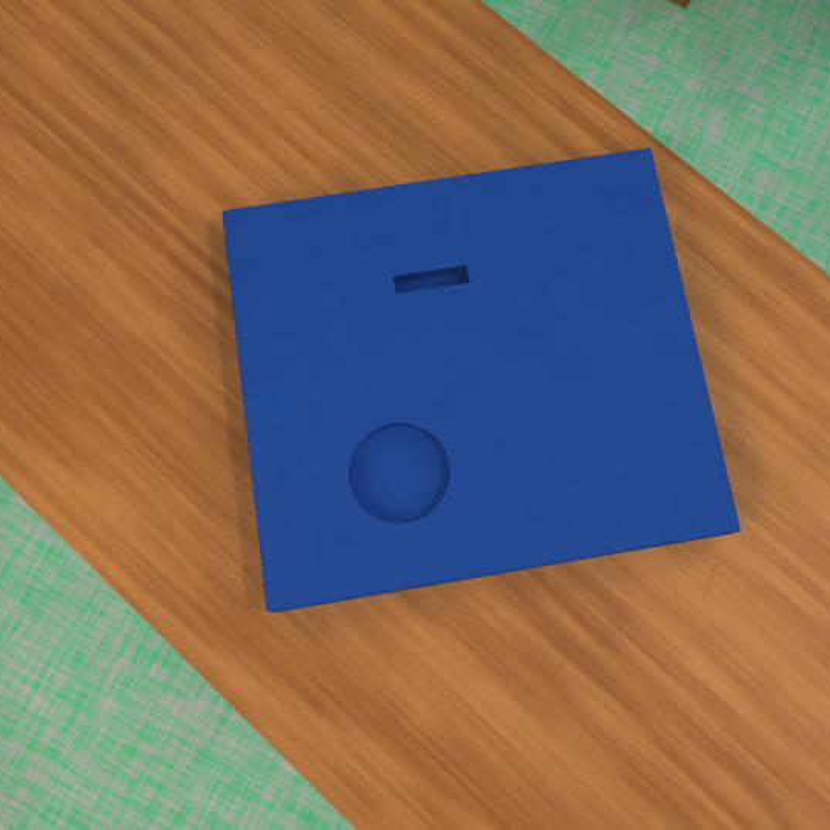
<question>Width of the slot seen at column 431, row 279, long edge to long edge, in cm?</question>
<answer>Approx. 0.7 cm.</answer>
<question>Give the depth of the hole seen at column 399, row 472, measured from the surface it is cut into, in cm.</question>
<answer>Approx. 0.6 cm.</answer>
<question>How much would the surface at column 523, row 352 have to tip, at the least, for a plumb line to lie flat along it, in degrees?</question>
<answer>Approx. 90 deg.</answer>
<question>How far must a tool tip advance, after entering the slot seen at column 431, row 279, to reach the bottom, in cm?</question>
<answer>Approx. 0.8 cm.</answer>
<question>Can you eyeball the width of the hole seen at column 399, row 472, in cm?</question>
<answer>Approx. 3.6 cm.</answer>
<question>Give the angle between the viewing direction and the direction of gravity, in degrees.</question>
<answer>Approx. 13 deg.</answer>
